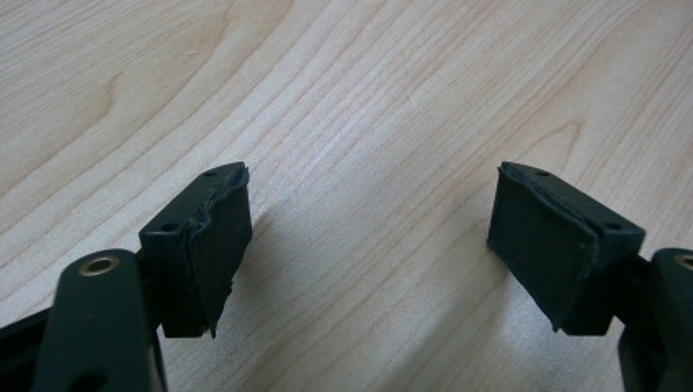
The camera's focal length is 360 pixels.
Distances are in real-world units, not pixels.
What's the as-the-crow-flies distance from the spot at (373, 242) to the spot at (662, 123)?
110 millimeters
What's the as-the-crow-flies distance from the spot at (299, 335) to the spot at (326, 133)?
64 millimeters
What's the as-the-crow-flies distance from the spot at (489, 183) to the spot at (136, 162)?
113 millimeters
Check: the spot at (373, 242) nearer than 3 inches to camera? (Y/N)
N
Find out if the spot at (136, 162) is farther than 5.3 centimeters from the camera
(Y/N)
Y
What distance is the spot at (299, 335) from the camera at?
93 millimeters
